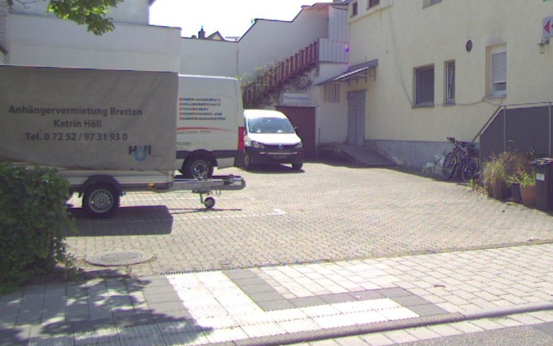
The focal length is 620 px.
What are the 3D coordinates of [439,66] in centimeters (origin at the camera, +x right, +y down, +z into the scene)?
(493, -308, 1801)

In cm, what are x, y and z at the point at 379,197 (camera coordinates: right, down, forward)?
(215, 49, 1272)

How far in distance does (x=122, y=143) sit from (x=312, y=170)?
27.8ft

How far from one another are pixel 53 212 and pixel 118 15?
16422mm

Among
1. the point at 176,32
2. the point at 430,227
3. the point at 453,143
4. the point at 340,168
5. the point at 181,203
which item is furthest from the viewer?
the point at 176,32

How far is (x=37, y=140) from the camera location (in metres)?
10.2

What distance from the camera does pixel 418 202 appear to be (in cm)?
1211

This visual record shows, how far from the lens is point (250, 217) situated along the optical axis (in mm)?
10271

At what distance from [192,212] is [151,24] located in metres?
12.7

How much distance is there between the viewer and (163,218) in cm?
1039

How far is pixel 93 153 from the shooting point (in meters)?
10.4

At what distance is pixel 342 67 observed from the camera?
25.5 metres

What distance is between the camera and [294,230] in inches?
364

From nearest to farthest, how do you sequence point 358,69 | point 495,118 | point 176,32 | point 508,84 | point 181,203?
point 181,203
point 495,118
point 508,84
point 176,32
point 358,69

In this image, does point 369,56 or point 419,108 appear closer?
point 419,108

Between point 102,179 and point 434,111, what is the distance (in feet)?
36.6

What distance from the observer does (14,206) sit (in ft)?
21.6

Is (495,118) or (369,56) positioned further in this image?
(369,56)

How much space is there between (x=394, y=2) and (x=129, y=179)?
13411mm

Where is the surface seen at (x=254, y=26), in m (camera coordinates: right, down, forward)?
(-0.86, -5.84, 25.52)

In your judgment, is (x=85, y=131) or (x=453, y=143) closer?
(x=85, y=131)

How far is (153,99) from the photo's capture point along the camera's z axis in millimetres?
10562

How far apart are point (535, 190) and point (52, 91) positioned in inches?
334
